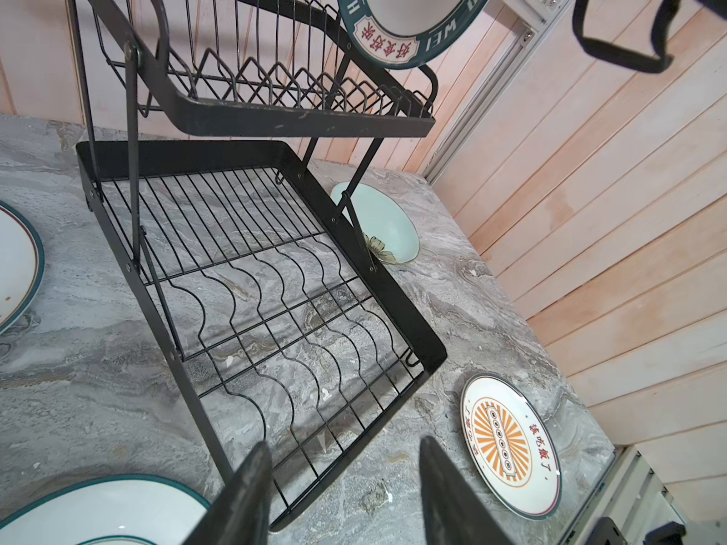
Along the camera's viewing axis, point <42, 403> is 23 cm out.
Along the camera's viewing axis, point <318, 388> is 36 cm out.
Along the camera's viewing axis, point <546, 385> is 59 cm out.
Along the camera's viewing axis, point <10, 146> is 34 cm out.
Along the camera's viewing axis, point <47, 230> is 31 cm out.
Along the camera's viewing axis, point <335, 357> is 40 cm out.
